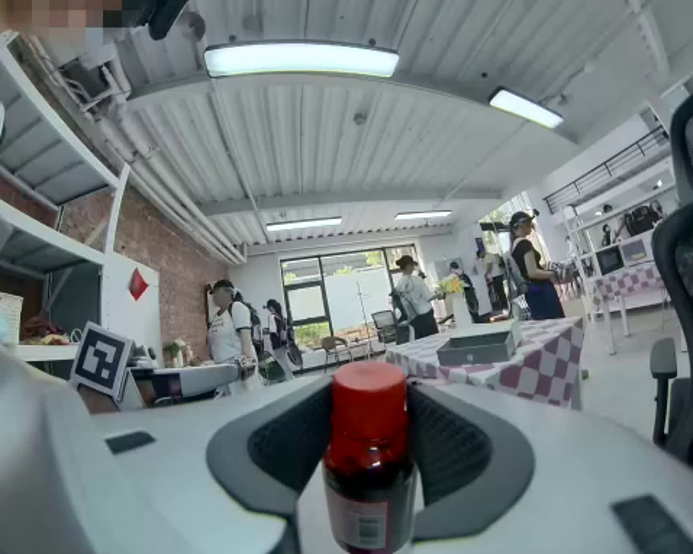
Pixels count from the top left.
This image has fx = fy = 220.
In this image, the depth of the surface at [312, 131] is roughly 2.07 m.
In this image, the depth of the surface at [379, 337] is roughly 4.25 m.
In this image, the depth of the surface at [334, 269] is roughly 5.05 m.
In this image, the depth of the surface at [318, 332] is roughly 4.88 m.
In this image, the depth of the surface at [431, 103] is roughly 1.82 m.
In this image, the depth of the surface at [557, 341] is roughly 0.55 m.
